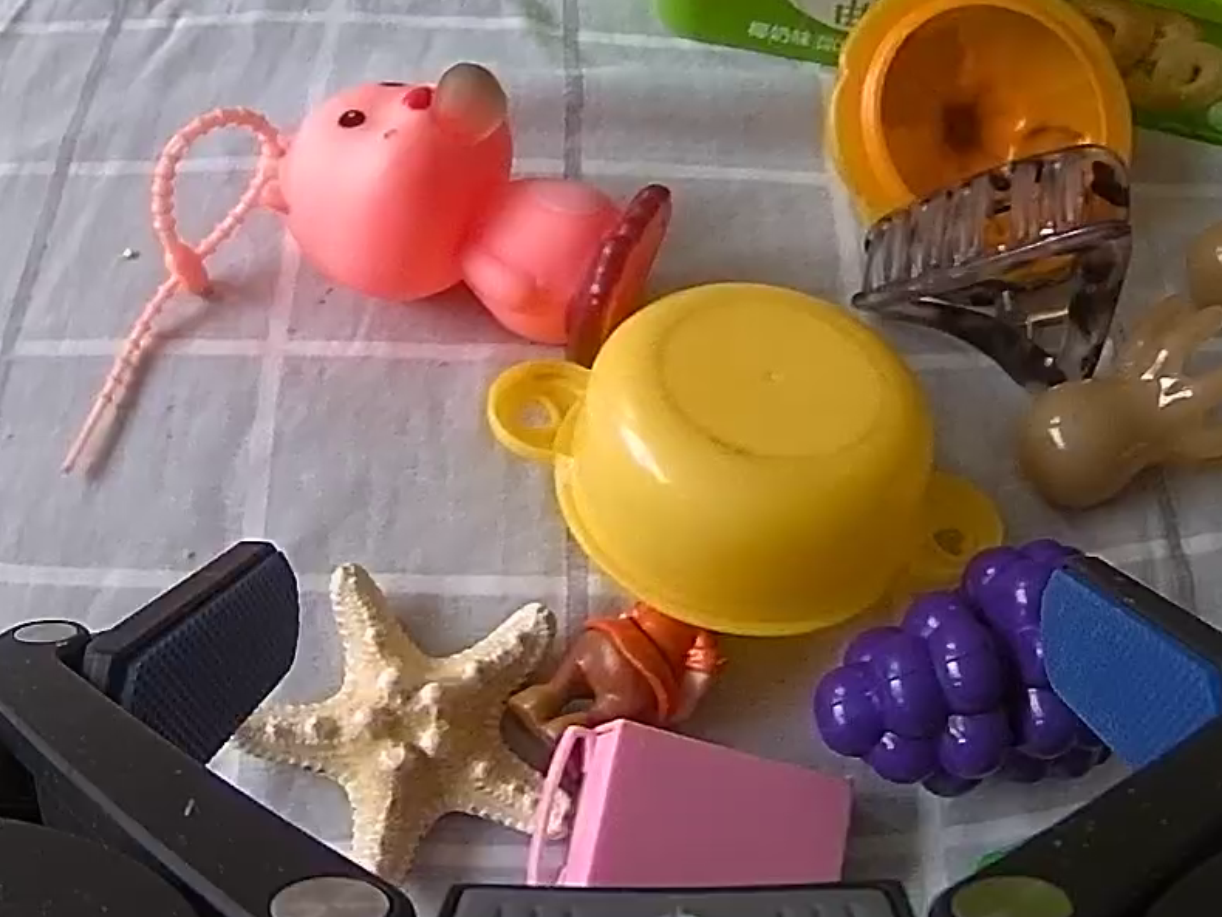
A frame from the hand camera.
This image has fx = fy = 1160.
The pink toy @ 392,186 has a depth from the camera of 24 cm.
The yellow bowl @ 737,458 is approximately 7 cm in width.
